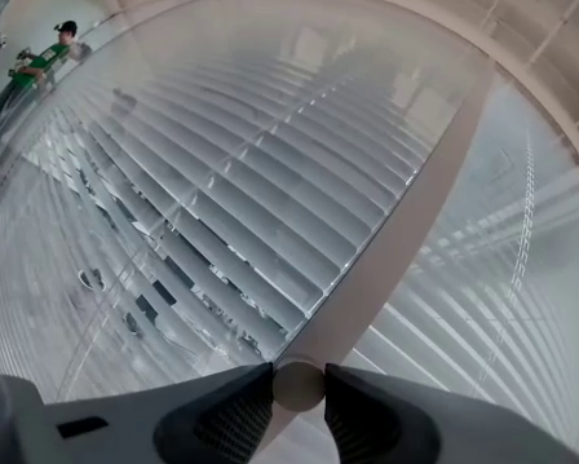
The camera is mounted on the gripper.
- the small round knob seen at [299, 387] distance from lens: 8.7 centimetres
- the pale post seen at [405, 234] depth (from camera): 12.1 centimetres
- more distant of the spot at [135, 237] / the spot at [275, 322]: the spot at [135, 237]
